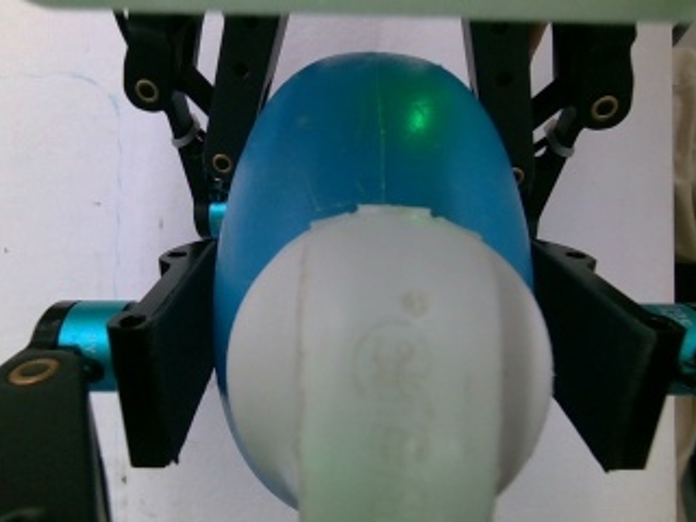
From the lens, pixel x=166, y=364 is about 75 mm away.
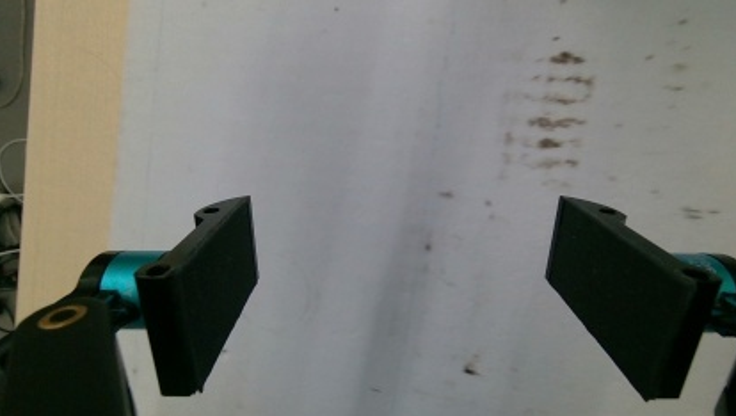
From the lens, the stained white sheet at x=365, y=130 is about 224 mm away.
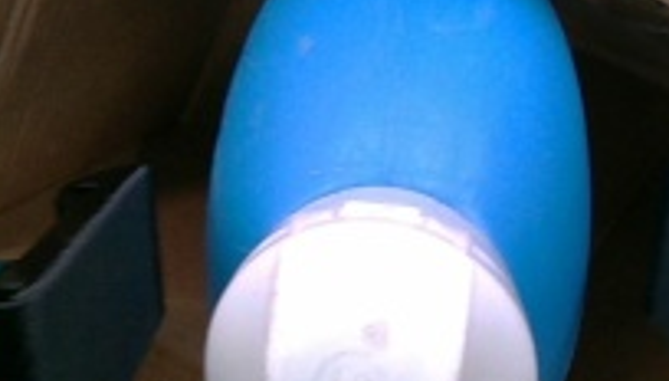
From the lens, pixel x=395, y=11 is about 92 mm away.
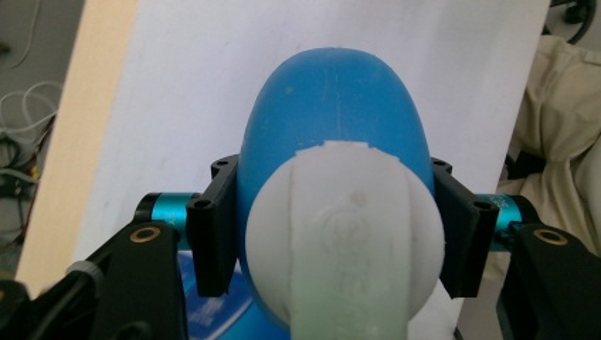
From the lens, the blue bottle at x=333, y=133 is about 74 mm away.
